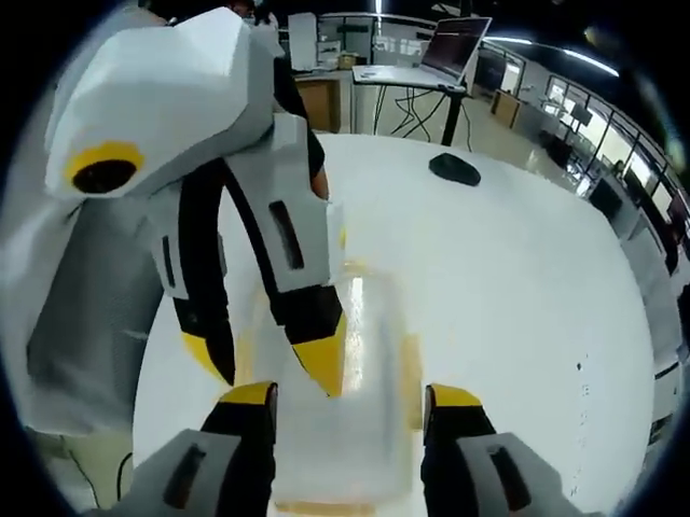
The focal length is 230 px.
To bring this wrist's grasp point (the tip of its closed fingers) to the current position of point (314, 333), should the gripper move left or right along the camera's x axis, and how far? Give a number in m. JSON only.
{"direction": "left", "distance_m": 0.025}

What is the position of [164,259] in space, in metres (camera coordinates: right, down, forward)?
(-0.093, -0.008, 0.089)

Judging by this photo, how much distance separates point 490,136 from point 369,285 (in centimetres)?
377.4

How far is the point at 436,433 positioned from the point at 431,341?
15.5 centimetres

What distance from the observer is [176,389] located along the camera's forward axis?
17.7 centimetres

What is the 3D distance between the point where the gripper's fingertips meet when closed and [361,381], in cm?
7.8

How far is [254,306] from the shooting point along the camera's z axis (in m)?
0.233

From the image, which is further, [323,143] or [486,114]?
[486,114]

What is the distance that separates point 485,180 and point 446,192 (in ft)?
0.434

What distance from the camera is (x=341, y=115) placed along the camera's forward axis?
68.15 inches

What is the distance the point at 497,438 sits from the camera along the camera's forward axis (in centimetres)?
4.8

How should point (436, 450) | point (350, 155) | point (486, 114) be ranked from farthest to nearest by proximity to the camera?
point (486, 114) > point (350, 155) > point (436, 450)

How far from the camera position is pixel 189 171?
0.231ft

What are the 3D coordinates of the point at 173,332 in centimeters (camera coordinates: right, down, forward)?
(-21.2, 7.0, 21.3)

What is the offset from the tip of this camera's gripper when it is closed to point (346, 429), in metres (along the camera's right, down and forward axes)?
(-0.011, 0.082, 0.042)

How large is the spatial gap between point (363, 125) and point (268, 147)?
210.9 cm

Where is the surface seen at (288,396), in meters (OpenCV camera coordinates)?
(-0.054, 0.113, 0.185)

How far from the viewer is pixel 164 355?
0.642 ft

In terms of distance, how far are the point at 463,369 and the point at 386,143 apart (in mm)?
450

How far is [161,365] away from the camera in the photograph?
0.189m

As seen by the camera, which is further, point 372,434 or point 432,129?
point 432,129

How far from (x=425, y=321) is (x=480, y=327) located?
6.8 centimetres

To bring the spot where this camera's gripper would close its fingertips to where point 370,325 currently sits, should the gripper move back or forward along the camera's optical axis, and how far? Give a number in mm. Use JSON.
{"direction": "forward", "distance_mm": 95}

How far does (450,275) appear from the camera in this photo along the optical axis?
253mm

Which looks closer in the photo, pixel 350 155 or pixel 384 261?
pixel 384 261

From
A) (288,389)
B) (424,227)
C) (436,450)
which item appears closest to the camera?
(436,450)

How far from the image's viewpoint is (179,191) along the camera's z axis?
0.078 metres
